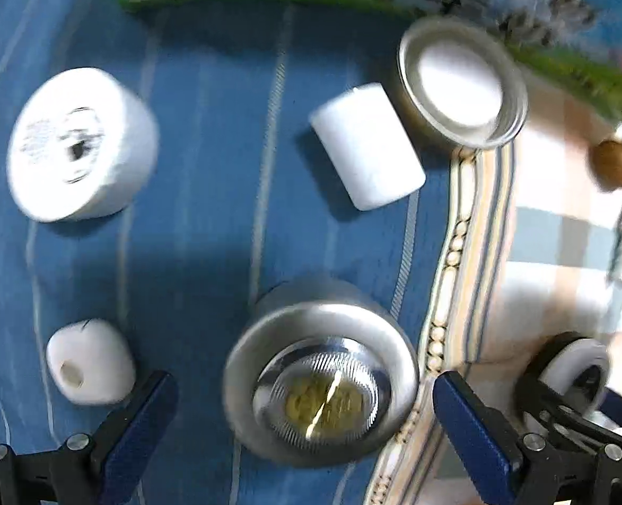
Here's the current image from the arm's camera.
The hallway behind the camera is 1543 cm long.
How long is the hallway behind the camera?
The hallway behind the camera is 1543 cm long.
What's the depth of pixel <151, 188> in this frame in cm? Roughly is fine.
14
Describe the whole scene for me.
Several white objects and round silver metal items sit on a blue striped cloth with a patterned border, next to a pale plaid cloth. Dark gripper fingers with blue pads reach in from the bottom corners, and some greenery shows along the top.
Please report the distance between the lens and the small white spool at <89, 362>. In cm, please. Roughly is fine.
13
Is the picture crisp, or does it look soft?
It looks somewhat soft, with little fine detail visible.
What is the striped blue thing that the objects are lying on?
A striped blue cloth
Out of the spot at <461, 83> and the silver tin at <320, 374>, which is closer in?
silver tin
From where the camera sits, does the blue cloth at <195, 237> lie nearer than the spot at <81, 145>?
no
